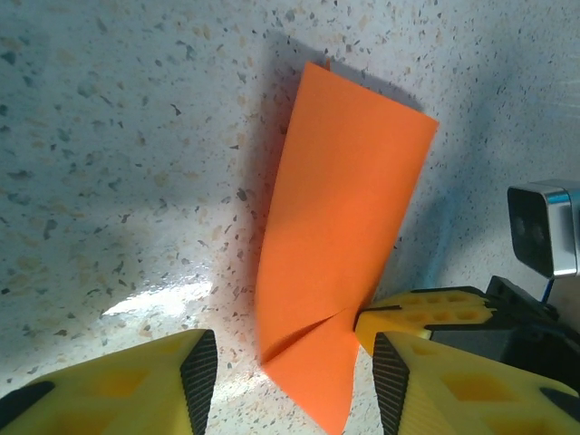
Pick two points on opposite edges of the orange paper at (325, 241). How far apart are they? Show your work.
Real size: about 13.3 cm
Endpoints: (281, 387), (372, 92)
Size in the image = sqrt((372 - 281)^2 + (387 - 92)^2) = 309 px
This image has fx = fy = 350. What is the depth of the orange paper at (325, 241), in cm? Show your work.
Depth = focal length * real size / size in the image = 350 * 13.3 / 309 = 15.1 cm
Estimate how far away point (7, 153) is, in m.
0.075
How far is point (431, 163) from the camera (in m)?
0.194
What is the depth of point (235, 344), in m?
0.136
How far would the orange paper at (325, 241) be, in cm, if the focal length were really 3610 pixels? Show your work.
Depth = focal length * real size / size in the image = 3610 * 13.3 / 309 = 155.4 cm
